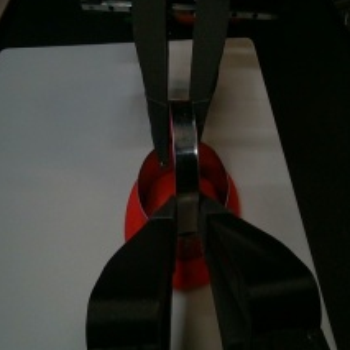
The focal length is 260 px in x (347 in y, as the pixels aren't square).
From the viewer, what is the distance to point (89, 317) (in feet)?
0.230

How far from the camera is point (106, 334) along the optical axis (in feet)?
0.227

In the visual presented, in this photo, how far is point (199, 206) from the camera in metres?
0.122

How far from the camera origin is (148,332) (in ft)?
0.228

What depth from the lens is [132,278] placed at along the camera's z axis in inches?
3.20

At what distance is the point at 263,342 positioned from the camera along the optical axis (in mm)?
69

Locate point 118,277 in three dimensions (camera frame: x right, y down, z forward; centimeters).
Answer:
(-1.8, 2.4, 8.2)

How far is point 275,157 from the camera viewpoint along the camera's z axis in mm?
166

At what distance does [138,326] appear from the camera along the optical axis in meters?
0.069

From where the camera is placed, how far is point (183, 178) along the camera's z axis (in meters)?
0.124

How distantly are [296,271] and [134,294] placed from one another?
0.049 metres

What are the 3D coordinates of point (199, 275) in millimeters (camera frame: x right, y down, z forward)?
(13, 41, 138)

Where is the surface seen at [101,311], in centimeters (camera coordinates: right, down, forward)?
(-2.0, 2.8, 7.1)
